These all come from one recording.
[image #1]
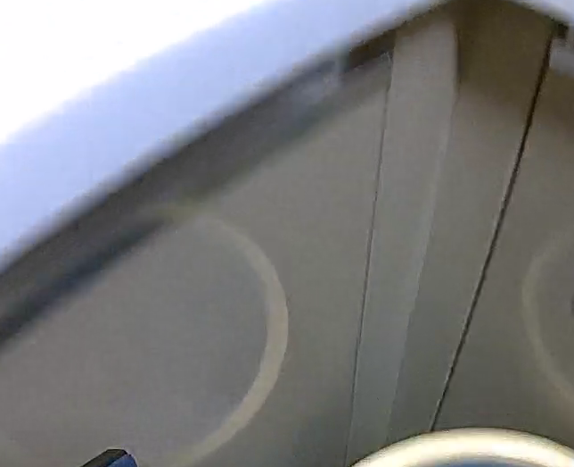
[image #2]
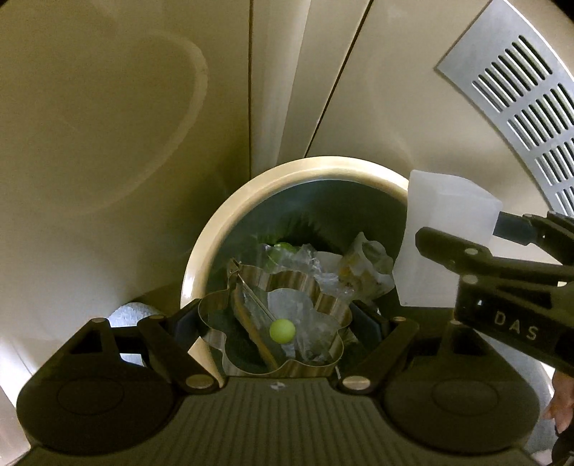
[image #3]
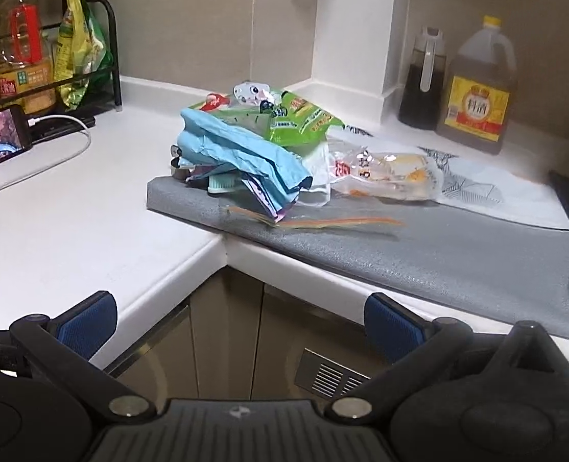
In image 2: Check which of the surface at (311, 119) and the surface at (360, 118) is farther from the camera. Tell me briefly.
The surface at (311, 119), I'd say.

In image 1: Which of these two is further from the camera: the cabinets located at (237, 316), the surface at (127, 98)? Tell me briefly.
Looks like the cabinets located at (237, 316).

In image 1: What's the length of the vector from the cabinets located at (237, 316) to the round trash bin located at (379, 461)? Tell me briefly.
It's about 21.0cm.

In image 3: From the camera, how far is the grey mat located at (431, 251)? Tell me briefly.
The depth is 36.1cm.

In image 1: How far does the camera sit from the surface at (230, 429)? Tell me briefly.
The depth is 34.6cm.

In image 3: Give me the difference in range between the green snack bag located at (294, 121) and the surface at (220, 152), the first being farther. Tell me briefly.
Approximately 8.0cm.

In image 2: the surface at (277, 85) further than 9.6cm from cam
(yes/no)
yes

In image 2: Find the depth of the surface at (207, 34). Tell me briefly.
Roughly 10.5cm from the viewpoint.

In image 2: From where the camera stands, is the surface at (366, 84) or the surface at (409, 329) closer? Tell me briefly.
Closer: the surface at (409, 329)

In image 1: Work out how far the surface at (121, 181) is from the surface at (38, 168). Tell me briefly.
Around 4.0cm.

